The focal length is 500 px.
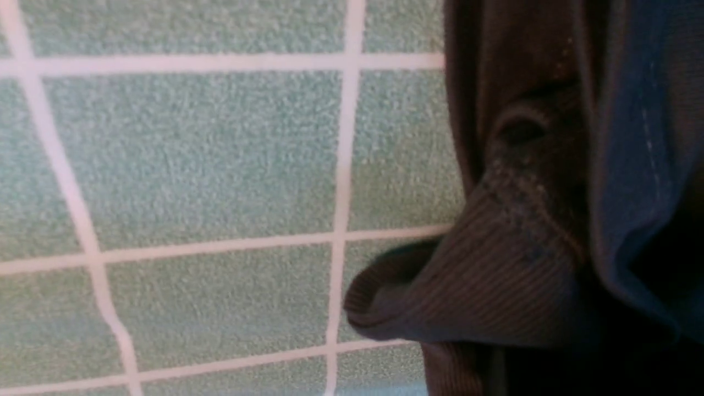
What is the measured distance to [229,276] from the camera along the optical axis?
105 mm

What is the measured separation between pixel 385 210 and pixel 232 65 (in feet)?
0.139

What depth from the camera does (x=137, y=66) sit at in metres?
0.074

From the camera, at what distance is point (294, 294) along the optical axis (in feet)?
0.370

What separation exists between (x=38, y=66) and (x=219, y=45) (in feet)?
0.083

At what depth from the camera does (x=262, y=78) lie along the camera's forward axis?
0.260 feet

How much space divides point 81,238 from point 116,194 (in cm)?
1.2

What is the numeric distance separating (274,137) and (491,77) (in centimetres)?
3.9

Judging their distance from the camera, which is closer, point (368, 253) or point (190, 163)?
point (190, 163)

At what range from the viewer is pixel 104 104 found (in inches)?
3.01

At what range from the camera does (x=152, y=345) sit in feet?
0.368

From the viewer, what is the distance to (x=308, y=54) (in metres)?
0.078

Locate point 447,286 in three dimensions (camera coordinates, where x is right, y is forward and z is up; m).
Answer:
(0.018, 0.092, -0.015)

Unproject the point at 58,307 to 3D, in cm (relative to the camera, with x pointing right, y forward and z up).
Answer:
(-5.8, 9.9, -2.0)

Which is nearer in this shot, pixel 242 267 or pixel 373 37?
pixel 373 37

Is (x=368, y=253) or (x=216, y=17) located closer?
(x=216, y=17)

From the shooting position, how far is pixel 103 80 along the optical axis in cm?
7.4
